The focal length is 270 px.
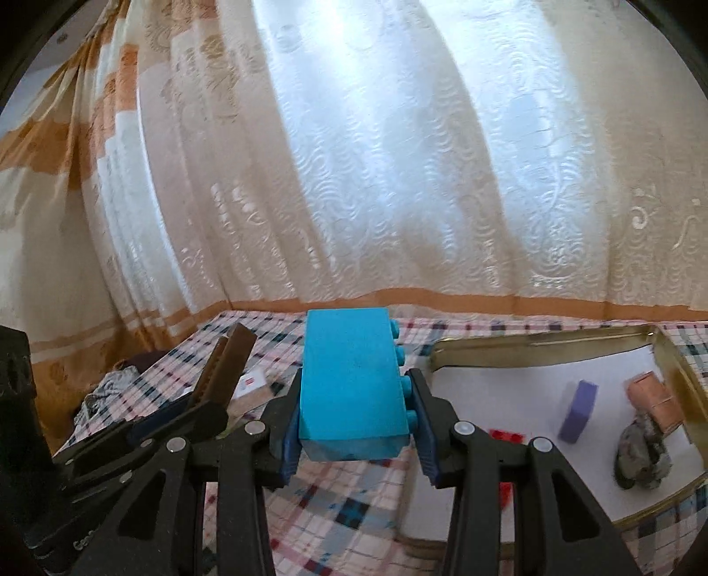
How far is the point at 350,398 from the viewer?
0.094 metres

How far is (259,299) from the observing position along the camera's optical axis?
0.563m

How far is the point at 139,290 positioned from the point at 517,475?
1157 mm

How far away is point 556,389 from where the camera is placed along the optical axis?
0.209 meters

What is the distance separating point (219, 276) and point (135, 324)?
72.3 cm

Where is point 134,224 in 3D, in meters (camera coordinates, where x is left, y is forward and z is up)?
(0.642, 0.564, 0.232)

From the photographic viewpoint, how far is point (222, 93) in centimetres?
33.3

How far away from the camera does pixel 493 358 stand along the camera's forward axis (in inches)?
10.07

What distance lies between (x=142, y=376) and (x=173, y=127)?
0.544m

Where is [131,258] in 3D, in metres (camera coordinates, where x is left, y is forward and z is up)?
(0.815, 0.719, 0.169)

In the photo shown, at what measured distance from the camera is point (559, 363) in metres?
0.232

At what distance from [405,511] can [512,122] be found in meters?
0.395

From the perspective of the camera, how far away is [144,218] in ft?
1.825

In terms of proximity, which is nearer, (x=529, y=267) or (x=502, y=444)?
(x=502, y=444)

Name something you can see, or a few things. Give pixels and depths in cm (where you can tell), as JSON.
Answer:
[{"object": "gold-rimmed tray", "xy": [487, 344], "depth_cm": 25.3}, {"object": "red brick", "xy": [507, 436]}, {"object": "pinkish box", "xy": [654, 401]}, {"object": "purple disc", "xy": [580, 409], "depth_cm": 14.6}, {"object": "blue brick", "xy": [350, 380], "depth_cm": 10.0}]

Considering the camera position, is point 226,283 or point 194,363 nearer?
point 194,363

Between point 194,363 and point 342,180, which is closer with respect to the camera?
point 342,180

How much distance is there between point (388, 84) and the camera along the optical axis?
0.267m
